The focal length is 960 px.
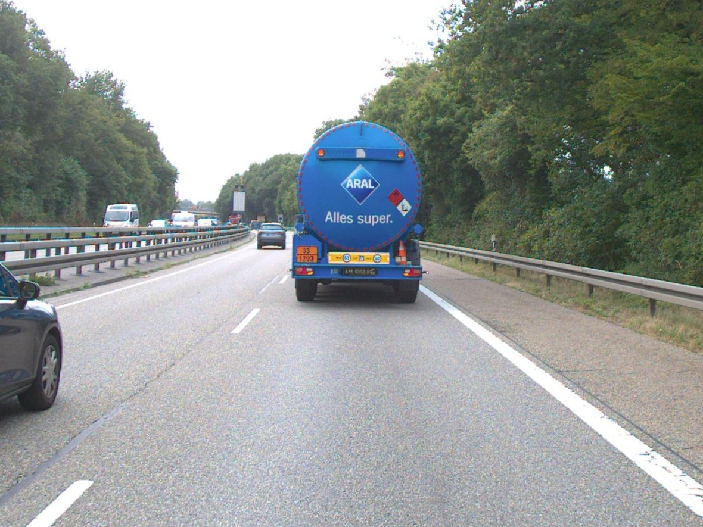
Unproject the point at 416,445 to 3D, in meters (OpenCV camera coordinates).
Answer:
(0.46, 1.23, 6.85)

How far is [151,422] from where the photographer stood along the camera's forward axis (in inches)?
297

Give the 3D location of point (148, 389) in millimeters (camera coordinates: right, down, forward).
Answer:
(-1869, 1101, 8944)

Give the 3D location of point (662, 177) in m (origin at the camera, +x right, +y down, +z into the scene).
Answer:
(7.89, -2.07, 24.17)

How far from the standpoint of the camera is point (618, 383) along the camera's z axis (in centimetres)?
968

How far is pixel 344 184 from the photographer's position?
1739 centimetres

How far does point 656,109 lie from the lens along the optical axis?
78.5ft

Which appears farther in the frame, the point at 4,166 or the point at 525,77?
the point at 4,166

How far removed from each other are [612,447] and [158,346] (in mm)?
6658

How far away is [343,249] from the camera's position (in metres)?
17.7

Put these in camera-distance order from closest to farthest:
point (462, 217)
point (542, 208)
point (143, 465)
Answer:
point (143, 465) → point (542, 208) → point (462, 217)

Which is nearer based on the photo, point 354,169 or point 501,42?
point 354,169

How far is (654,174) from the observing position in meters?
24.5

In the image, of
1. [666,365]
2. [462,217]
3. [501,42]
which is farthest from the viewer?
[462,217]

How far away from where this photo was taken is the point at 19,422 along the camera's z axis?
292 inches

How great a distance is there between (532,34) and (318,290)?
39.5 feet

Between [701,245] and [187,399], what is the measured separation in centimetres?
1598

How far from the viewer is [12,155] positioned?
79.1m

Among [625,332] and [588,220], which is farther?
[588,220]

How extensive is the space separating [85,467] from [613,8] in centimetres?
2235

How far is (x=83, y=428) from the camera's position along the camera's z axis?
7326 mm

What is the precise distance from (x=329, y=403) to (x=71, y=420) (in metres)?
2.14

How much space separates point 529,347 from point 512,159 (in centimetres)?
2899
